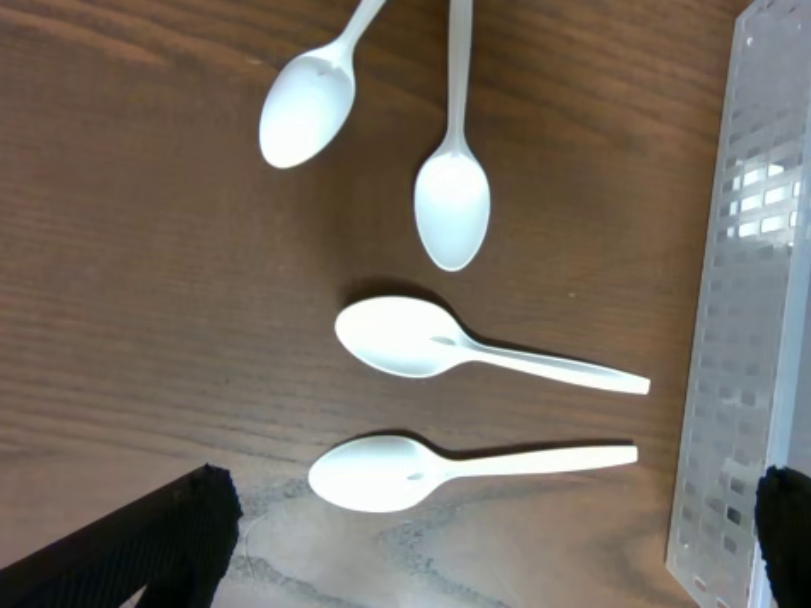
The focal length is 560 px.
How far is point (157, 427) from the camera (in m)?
0.253
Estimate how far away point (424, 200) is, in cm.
27.4
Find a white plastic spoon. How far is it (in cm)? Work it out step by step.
Pixel: (309, 98)
Edges: (292, 60), (354, 90)
Size in the image = sqrt((354 - 292)**2 + (90 - 60)**2) = 69 px
Actual size ~ 3.2 cm
Distance = focal length * actual size / size in the image = 560 * 3.2 / 69 = 26.0 cm
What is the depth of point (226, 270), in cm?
26.0
